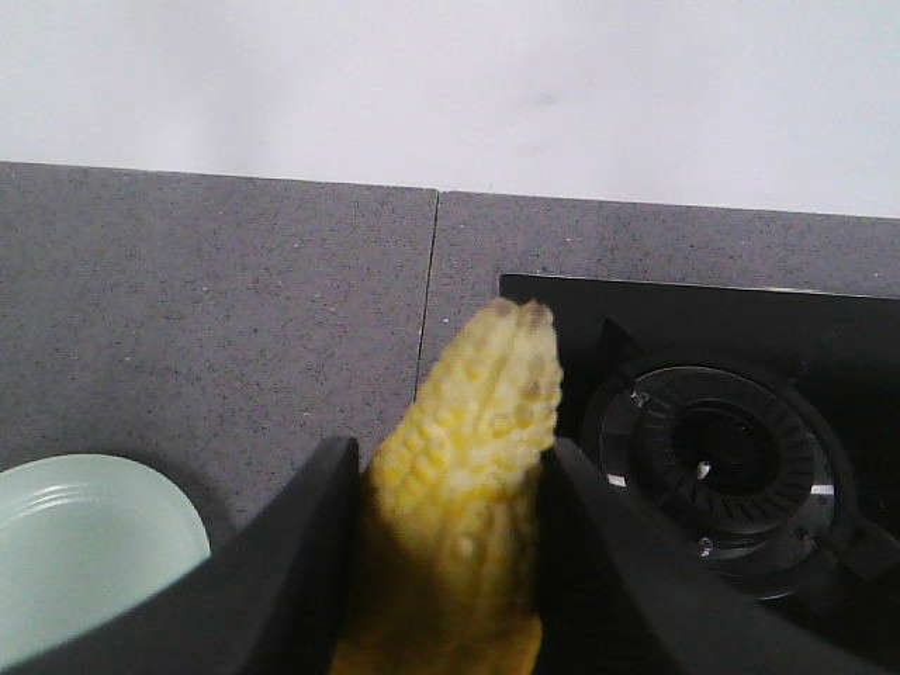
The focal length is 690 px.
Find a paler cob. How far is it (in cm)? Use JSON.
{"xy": [478, 408], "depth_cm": 10.8}
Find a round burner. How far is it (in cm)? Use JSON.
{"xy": [717, 449], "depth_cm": 44.9}
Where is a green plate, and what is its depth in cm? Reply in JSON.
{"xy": [83, 549], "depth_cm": 43.2}
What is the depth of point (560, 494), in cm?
10.2
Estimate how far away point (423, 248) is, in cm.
61.4
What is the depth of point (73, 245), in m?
0.607
